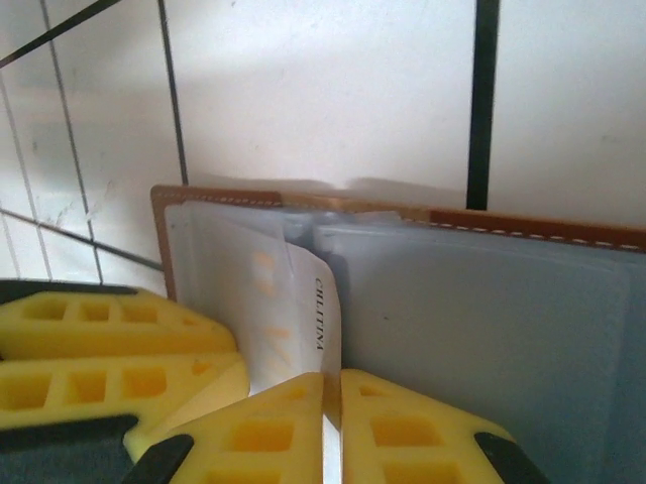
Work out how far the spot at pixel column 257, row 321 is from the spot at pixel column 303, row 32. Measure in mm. Somewhere around 73 millimetres.
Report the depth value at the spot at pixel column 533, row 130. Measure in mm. Its depth is about 64 millimetres.
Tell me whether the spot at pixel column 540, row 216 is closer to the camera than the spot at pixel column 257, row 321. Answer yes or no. Yes.
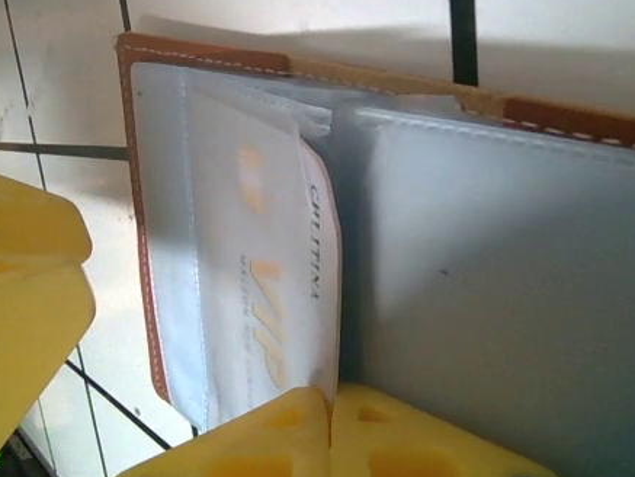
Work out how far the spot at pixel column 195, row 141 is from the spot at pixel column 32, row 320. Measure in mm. Somewhere around 45 millimetres.
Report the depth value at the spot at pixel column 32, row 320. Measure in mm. Its depth is about 106 millimetres.
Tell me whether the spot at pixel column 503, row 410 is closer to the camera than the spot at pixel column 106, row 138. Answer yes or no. Yes.
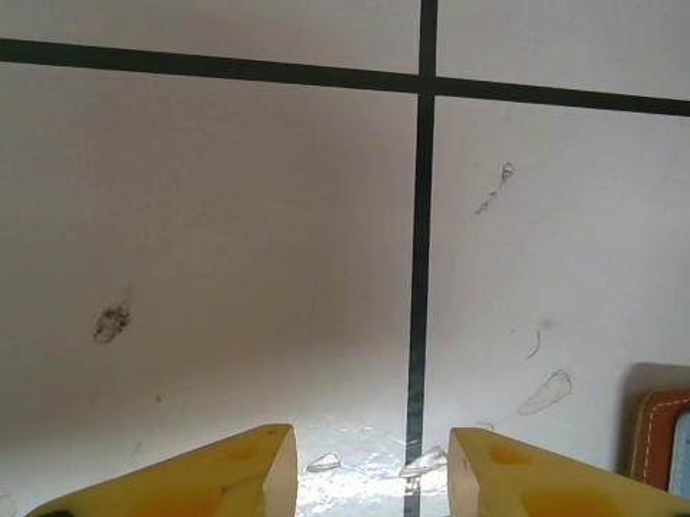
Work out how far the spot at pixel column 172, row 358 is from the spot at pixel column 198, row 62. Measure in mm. Somewhere around 57 millimetres.
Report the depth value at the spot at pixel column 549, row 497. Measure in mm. Its depth is about 69 millimetres.
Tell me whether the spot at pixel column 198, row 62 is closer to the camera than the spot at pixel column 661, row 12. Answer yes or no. Yes.
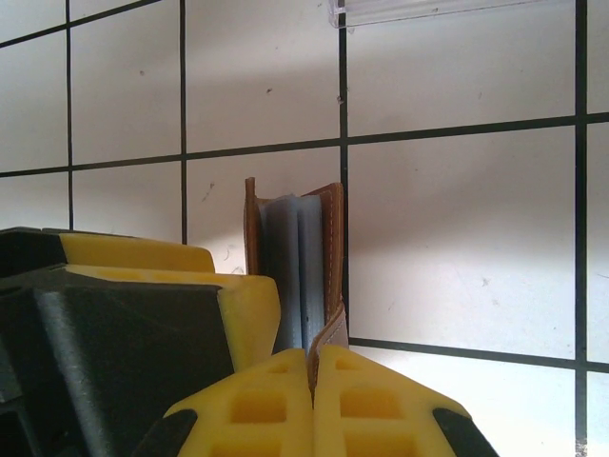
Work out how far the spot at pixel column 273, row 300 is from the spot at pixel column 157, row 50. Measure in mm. Somewhere around 192 millimetres.
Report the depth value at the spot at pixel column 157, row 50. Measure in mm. Its depth is about 232 millimetres.
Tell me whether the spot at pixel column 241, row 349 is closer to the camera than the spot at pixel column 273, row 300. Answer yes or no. Yes.
